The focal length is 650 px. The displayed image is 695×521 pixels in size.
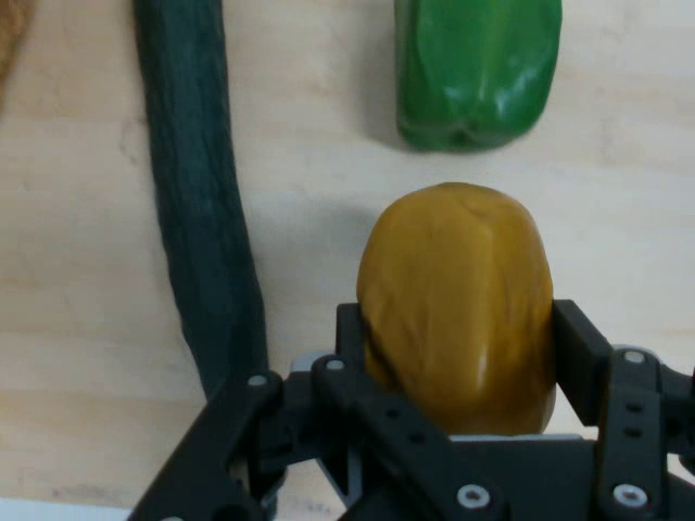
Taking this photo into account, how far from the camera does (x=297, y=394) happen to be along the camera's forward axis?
145 mm

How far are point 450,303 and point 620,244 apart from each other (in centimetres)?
15.9

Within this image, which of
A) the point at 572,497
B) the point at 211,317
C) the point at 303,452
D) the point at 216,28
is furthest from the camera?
the point at 216,28

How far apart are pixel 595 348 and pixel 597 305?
0.466 feet

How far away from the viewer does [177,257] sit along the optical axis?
24.8cm

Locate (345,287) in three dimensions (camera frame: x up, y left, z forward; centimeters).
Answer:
(-1.2, 0.1, 28.6)

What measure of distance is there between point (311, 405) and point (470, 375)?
44 mm

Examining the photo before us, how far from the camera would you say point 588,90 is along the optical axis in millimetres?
306

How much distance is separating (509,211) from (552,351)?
0.133ft

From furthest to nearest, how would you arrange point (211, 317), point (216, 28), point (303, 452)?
1. point (216, 28)
2. point (211, 317)
3. point (303, 452)

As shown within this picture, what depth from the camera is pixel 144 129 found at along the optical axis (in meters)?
0.294

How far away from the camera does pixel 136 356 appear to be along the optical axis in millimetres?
277

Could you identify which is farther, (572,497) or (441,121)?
(441,121)

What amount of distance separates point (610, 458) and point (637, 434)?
11 millimetres

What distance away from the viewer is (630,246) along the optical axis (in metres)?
0.295

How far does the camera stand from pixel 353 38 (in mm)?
307

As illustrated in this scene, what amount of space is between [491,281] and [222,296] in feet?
0.371

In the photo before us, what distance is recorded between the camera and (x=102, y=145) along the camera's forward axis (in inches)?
11.49

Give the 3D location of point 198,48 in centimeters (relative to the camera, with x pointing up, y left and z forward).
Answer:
(8.6, 6.1, 27.0)

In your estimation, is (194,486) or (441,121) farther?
(441,121)

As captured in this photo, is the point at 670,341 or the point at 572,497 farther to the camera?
the point at 670,341

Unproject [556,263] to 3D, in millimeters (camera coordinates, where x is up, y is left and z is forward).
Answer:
(-2, -92, 292)

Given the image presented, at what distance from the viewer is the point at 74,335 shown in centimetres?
27.8
